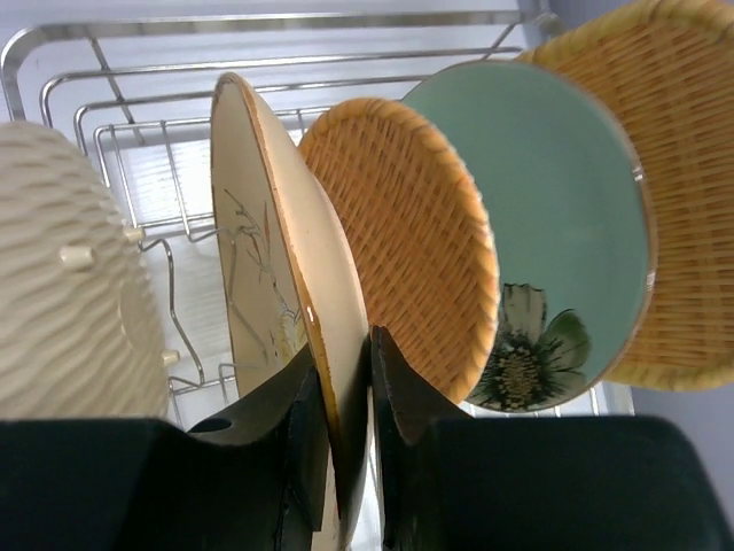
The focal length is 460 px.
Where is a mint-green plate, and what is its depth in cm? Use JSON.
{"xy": [552, 161], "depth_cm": 21.0}
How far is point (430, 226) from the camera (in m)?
0.21
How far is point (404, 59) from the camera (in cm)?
37.3
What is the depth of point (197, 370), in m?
0.32
